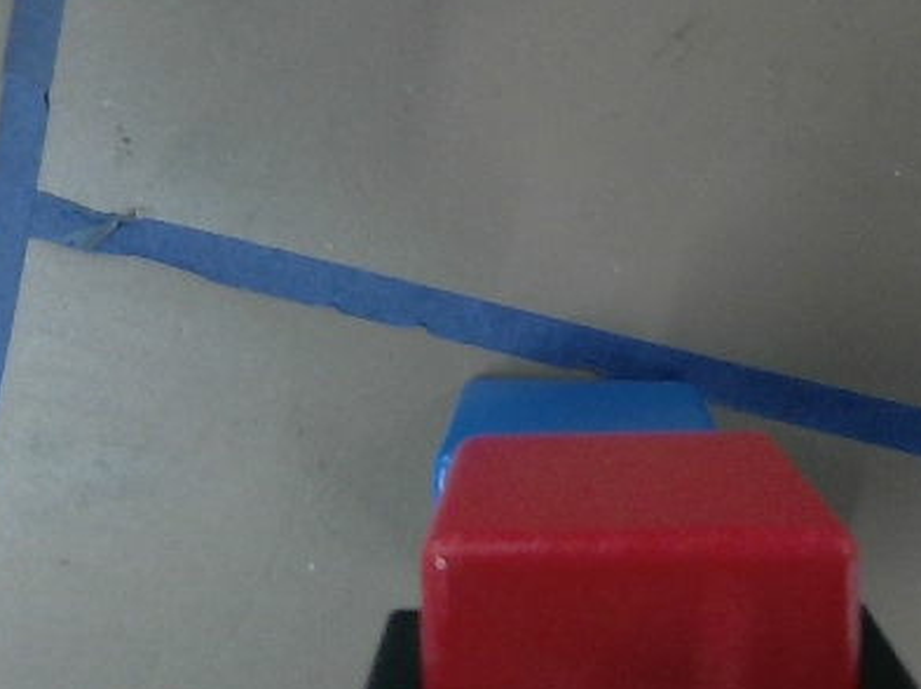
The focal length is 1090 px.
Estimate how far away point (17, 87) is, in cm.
21.8
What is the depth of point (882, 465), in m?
0.227
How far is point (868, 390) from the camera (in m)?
0.225
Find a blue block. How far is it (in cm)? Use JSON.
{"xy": [495, 406], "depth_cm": 20.9}
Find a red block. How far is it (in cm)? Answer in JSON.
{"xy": [640, 624], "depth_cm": 12.6}
